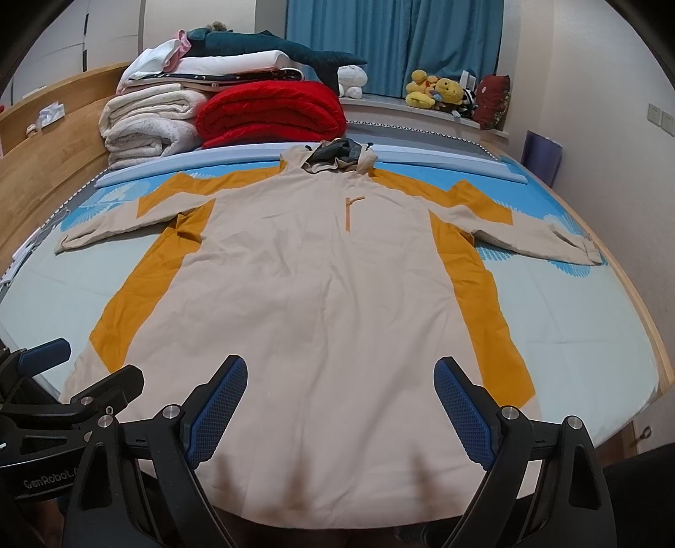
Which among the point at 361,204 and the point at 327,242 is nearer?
the point at 327,242

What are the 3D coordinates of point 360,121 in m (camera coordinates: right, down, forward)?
(0.120, -0.882, 1.199)

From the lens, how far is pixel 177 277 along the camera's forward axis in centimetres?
35.0

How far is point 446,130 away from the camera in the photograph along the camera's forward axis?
1.173 m

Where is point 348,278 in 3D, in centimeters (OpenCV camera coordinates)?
(1.4, -0.9, 36.4)

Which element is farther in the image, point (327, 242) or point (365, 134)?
point (365, 134)

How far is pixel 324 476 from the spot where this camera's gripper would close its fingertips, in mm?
146

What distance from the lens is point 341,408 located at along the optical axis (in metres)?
0.235

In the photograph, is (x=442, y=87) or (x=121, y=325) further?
(x=442, y=87)

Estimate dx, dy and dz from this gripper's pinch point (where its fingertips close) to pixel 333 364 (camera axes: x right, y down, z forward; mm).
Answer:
(-6, 48, 140)

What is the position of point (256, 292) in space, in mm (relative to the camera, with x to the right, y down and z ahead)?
(-107, 9, 331)

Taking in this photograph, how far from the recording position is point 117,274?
0.359m

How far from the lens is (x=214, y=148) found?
2.535 feet

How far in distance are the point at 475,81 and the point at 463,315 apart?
1.845 m

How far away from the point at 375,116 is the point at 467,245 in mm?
1108

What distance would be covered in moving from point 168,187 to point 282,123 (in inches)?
19.19

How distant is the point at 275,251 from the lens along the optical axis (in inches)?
15.74

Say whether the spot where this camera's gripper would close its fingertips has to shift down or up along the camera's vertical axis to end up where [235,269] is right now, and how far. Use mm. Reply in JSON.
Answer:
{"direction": "up", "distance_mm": 59}

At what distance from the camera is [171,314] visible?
0.982 ft

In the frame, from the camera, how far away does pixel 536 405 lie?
229 millimetres

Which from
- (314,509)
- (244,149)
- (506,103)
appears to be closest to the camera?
(314,509)

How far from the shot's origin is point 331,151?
641mm

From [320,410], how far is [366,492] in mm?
94

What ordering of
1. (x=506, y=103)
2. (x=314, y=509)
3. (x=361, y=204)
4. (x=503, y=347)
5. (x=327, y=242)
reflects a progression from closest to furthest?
(x=314, y=509) → (x=503, y=347) → (x=327, y=242) → (x=361, y=204) → (x=506, y=103)

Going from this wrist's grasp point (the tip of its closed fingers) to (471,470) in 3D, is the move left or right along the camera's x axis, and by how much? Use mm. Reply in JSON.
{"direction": "right", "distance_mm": 131}

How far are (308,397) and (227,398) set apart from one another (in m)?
0.173

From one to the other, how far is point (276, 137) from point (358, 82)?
0.702 meters
